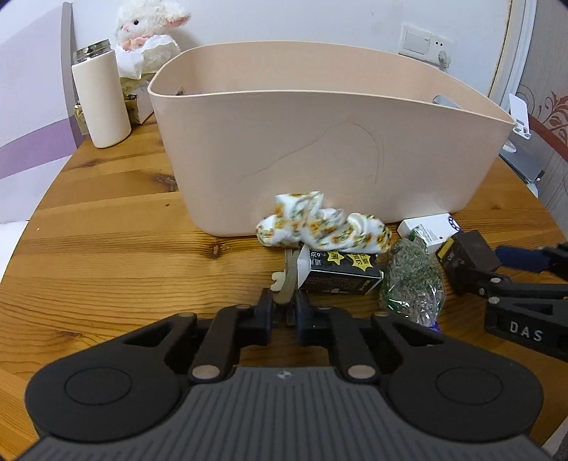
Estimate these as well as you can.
Question: The white flask at 101,99 vs the beige plastic bin at 319,149: is the first one farther from the camera? Write 1 for yes and 0 for no.
Answer: 1

Question: What's farther from the viewpoint: point 112,166 or the black carton at 340,275?
Answer: Point 112,166.

Question: How far away from the viewer does point 148,285 sit?
Answer: 17.1cm.

Question: Camera distance of the crumpled sunflower-print cloth at 319,227?
Answer: 14.9cm.

